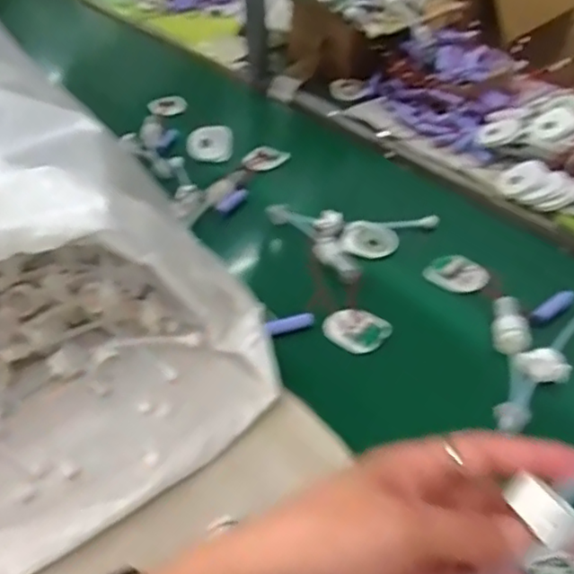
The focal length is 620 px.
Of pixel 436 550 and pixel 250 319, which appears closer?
pixel 436 550

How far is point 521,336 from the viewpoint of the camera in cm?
60.2

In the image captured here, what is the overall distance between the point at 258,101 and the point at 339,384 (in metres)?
0.71

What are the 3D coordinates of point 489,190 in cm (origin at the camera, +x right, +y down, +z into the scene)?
(26.6, -12.7, 83.2)

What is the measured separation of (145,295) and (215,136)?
388 mm

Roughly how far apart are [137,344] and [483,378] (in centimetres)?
35.8

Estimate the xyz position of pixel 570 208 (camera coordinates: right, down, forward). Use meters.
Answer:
(0.350, -0.096, 0.781)

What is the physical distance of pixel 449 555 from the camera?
0.26m

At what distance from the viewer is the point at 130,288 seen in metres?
0.61

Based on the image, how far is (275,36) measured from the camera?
1.23 meters

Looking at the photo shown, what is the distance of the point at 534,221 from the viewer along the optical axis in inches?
30.79

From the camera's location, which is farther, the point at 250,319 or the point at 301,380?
the point at 301,380

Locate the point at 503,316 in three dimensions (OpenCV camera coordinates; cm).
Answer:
(21.5, 2.9, 62.6)

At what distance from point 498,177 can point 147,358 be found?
53.3cm

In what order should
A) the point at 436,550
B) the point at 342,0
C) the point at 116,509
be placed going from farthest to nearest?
the point at 342,0 → the point at 116,509 → the point at 436,550

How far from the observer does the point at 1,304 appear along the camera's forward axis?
0.57m

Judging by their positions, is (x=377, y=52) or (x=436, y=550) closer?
(x=436, y=550)

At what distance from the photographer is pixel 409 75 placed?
101.9 centimetres

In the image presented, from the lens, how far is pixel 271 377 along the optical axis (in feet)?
1.78

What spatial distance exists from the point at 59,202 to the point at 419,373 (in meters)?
0.41

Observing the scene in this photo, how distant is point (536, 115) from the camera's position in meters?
0.89

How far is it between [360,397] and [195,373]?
0.608ft

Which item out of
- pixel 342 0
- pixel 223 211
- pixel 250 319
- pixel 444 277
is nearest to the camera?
pixel 250 319
